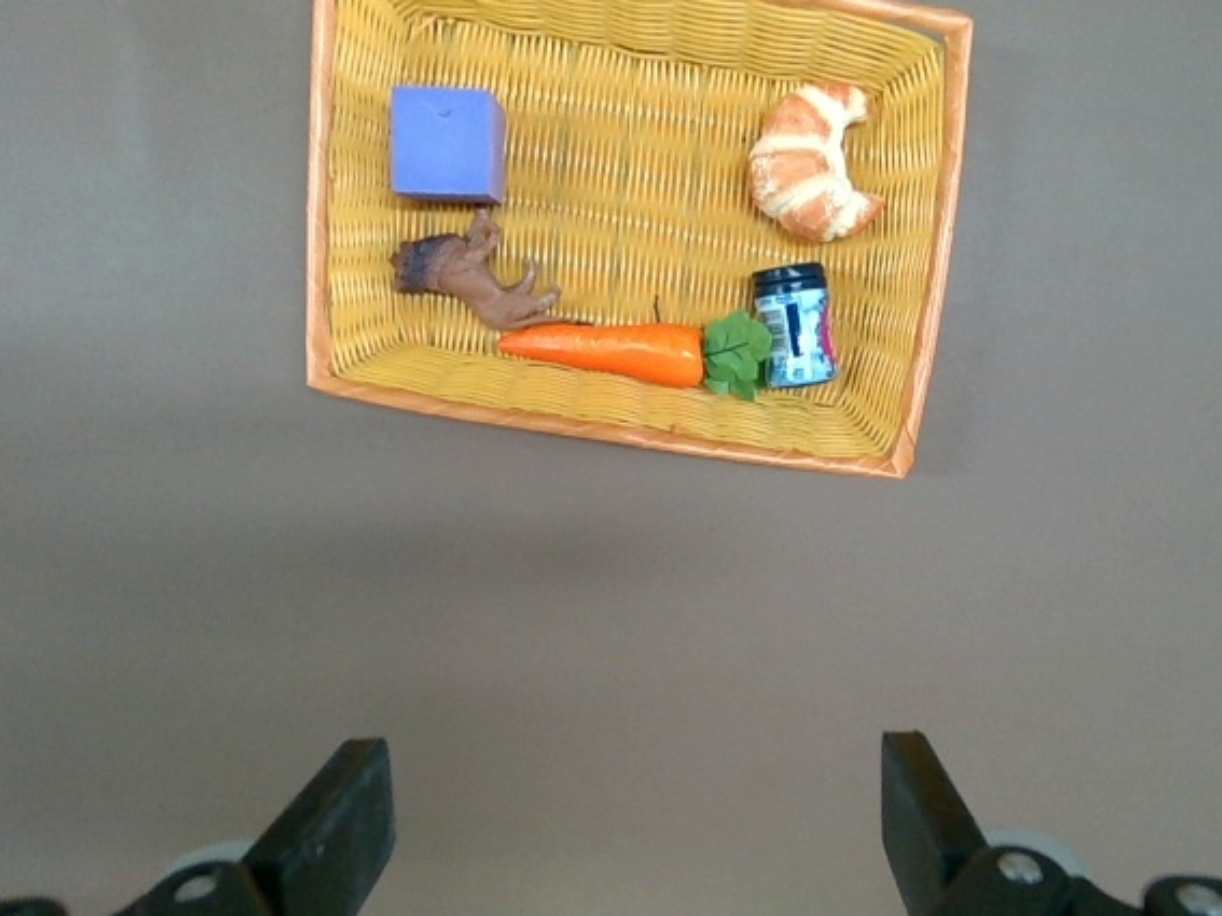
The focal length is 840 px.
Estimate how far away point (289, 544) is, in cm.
61.0
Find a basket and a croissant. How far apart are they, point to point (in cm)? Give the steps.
Basket: at (634, 72), depth ~ 56.1 cm
Croissant: at (802, 190), depth ~ 53.2 cm
Offset across the image ~ 14.1 cm
Depth offset = 56.1 - 53.2 = 2.9 cm
Distance = sqrt(offset across the image**2 + depth offset**2) = sqrt(14.1**2 + 2.9**2) = 14.4 cm
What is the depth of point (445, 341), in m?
0.581
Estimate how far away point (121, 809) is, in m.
0.639
